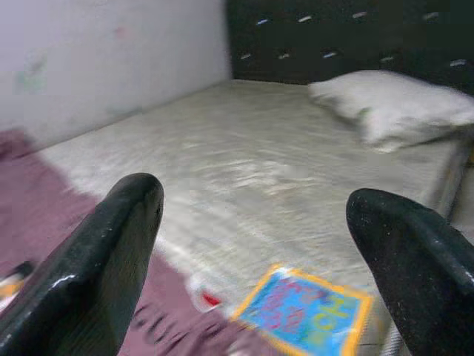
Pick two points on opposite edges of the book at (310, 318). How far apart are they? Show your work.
True span ≈ 19.1 cm
Endpoints: (246, 297), (362, 335)
Span in pixels = √((362 − 246)² + (335 − 297)²) = 122 px
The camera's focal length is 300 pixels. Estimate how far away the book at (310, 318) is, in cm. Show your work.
Depth = focal length × true span ÷ span in pixels = 300 × 19.1 ÷ 122 = 47.0 cm
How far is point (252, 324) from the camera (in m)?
0.475
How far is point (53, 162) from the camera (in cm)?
111.3
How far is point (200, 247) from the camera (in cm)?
65.1
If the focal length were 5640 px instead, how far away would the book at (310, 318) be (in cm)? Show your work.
Depth = focal length × true span ÷ span in pixels = 5640 × 19.1 ÷ 122 = 883.0 cm
